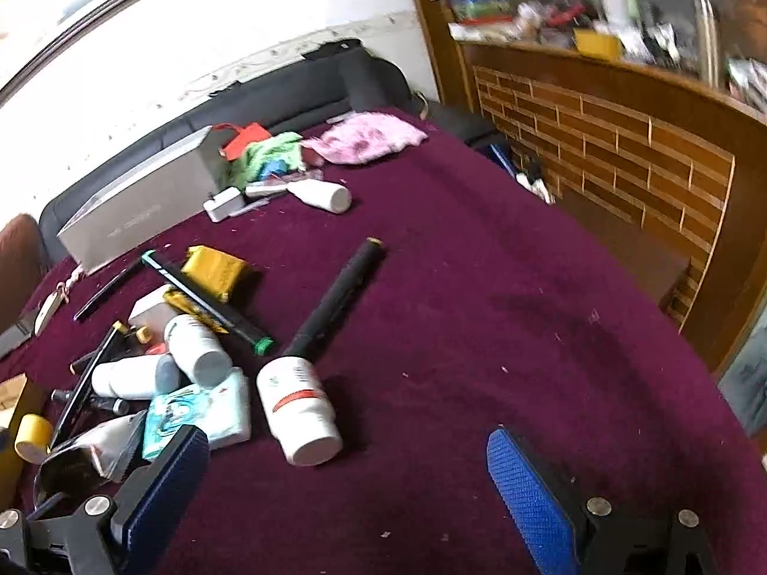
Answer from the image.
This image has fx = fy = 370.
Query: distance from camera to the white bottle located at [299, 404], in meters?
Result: 0.183 m.
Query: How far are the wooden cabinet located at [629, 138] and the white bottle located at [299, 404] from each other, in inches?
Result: Approximately 32.8 in.
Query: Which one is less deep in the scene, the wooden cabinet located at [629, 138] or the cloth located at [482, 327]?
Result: I'd say the cloth.
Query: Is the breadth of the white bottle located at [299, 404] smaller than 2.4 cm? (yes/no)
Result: no
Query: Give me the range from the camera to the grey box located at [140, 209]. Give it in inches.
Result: Approximately 18.2 in.
